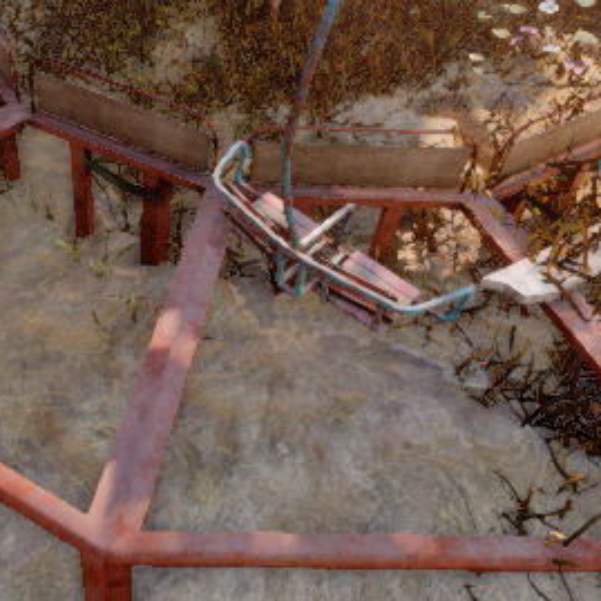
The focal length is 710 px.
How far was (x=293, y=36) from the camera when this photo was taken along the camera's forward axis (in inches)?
284

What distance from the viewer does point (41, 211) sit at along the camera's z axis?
628 centimetres

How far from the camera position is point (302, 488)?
4.56 metres

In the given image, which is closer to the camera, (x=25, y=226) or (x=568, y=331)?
(x=568, y=331)

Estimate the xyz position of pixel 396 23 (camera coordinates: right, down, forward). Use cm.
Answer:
(107, -327, 851)

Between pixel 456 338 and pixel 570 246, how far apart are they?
37.7 inches

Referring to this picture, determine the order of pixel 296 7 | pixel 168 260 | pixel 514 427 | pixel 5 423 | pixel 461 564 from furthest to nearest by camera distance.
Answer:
1. pixel 296 7
2. pixel 168 260
3. pixel 514 427
4. pixel 5 423
5. pixel 461 564

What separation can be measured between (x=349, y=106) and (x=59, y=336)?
3736mm

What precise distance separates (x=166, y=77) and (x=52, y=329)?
357 cm

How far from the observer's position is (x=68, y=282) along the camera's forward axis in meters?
5.68

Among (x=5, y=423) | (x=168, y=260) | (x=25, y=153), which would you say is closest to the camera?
(x=5, y=423)

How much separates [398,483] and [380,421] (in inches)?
16.8

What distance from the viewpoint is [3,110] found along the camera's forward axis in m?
5.19

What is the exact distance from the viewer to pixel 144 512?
3360mm

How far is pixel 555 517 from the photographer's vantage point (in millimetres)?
4615

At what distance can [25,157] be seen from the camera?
22.0ft

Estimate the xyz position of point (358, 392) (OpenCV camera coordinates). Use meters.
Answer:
(0.34, 0.59, 4.95)

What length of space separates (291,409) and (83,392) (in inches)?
56.3

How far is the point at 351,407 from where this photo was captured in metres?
4.88

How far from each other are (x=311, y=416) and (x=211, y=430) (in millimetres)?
660

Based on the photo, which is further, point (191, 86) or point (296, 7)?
point (296, 7)

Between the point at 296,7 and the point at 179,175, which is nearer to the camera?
the point at 179,175

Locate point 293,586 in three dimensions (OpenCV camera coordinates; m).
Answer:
(-0.08, 1.59, 4.20)
